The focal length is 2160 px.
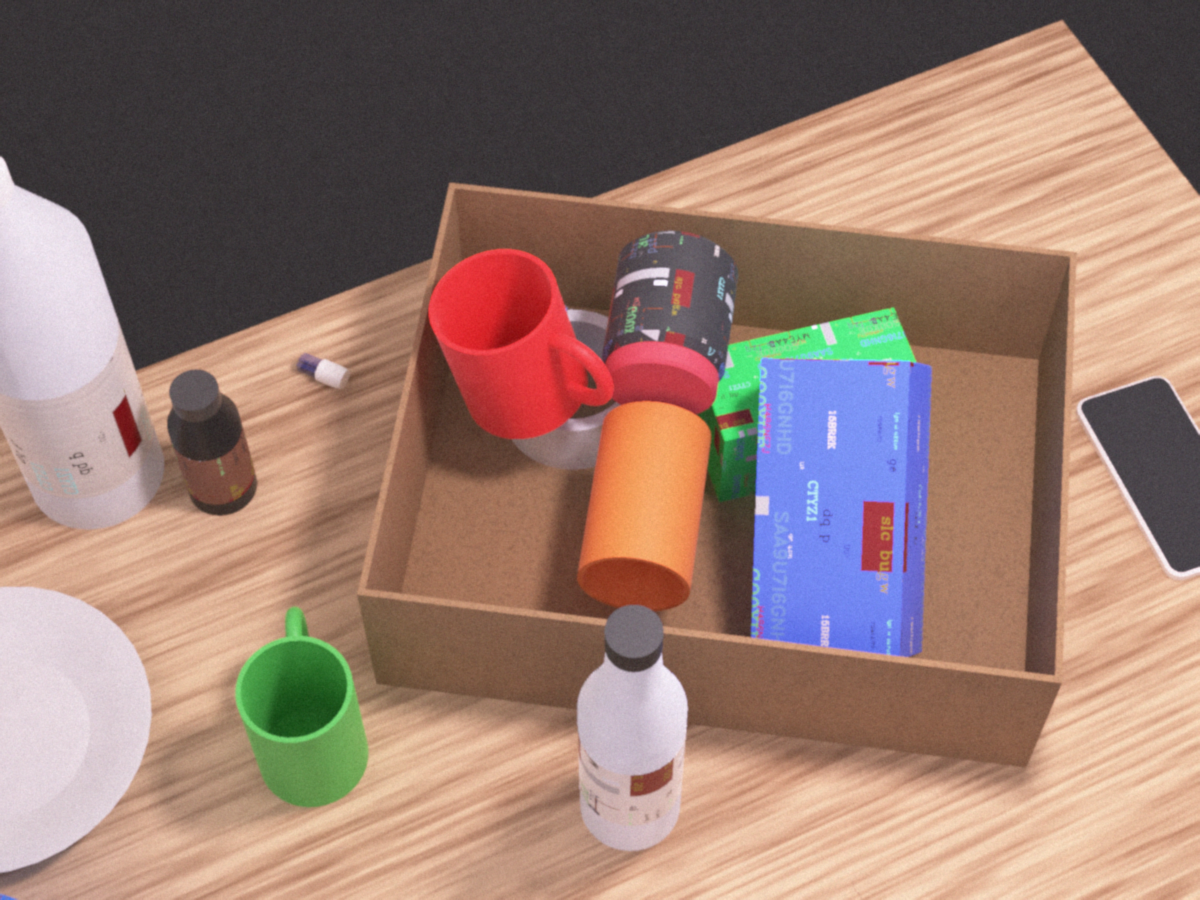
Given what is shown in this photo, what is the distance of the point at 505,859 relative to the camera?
4.182 feet

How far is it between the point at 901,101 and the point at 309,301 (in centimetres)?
108.8

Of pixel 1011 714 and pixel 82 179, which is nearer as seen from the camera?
pixel 1011 714

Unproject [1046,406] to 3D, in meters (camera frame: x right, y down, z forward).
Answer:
(0.286, -0.028, 1.382)

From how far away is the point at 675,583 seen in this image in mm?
1310

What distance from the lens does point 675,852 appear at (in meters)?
1.28

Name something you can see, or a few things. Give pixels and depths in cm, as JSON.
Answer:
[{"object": "mug", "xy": [526, 369], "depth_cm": 128.9}, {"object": "bottle", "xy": [631, 736], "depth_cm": 114.8}]

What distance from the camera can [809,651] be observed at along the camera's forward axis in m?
1.21

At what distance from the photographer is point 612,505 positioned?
128.3cm

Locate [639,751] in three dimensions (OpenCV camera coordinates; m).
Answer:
(0.021, 0.162, 1.156)

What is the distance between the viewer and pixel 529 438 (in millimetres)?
1394

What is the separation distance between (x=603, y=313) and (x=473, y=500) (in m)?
0.17

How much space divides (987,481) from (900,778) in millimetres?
218

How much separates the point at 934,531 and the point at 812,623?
6.00 inches

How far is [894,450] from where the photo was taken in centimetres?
125.7

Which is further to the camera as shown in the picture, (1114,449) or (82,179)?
(82,179)

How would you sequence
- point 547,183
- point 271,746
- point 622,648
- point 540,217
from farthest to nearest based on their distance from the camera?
point 547,183 > point 540,217 > point 271,746 > point 622,648

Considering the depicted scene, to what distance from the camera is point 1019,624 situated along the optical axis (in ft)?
4.43
